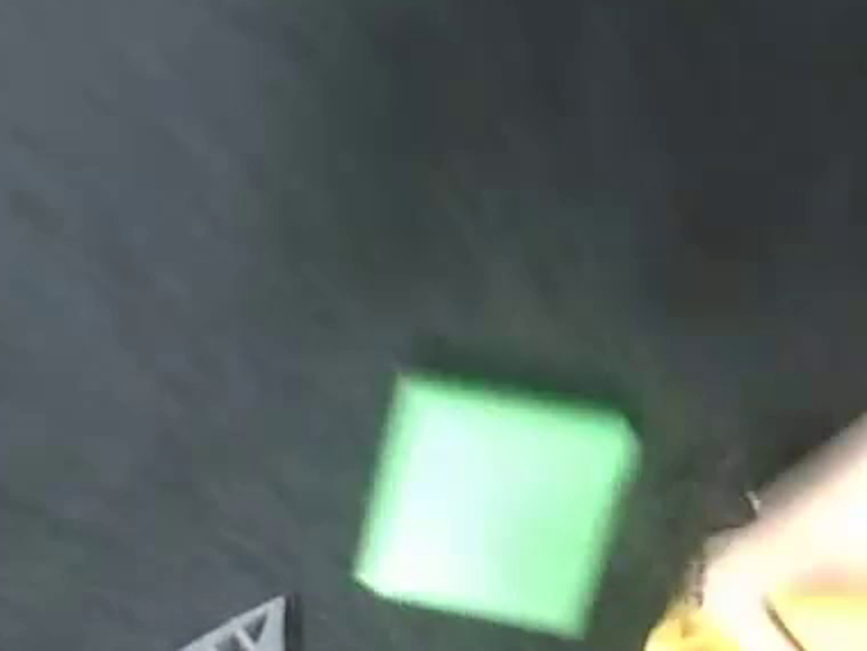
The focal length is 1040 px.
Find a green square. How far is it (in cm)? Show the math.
Location: (493, 501)
Opposite edges: (471, 615), (529, 370)
Span in pixels = √((529 − 471)² + (615 − 370)²) = 252 px
Actual span ≈ 4.1 cm
Distance = focal length × actual span ÷ span in pixels = 1040 × 4.1 ÷ 252 = 16.9 cm
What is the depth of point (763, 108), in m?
0.146
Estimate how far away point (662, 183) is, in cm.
14.9
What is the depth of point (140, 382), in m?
0.164
